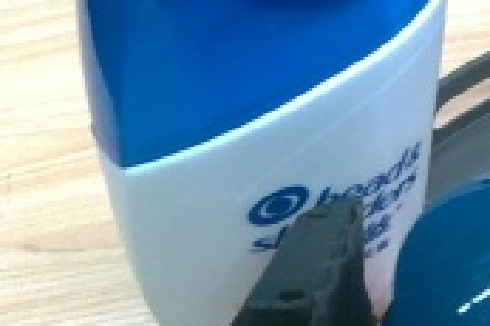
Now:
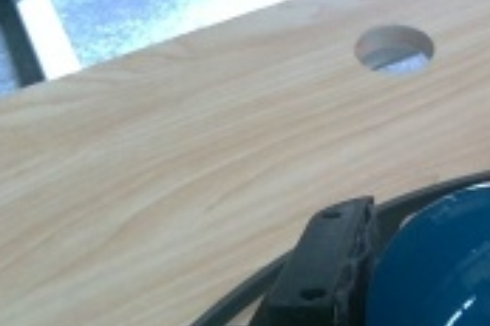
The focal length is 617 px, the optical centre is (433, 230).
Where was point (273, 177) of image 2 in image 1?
out of view
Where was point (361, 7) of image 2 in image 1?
out of view
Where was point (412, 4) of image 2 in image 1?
out of view
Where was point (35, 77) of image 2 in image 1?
out of view
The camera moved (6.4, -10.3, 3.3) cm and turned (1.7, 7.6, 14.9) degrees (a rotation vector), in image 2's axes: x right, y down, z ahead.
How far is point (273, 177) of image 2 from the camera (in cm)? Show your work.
Match in image 1: out of view, so can't triangulate
Depth by eye ≈ 31.6 cm
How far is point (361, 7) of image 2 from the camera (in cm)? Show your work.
Match in image 1: out of view, so can't triangulate
Depth by eye ≈ 41.2 cm
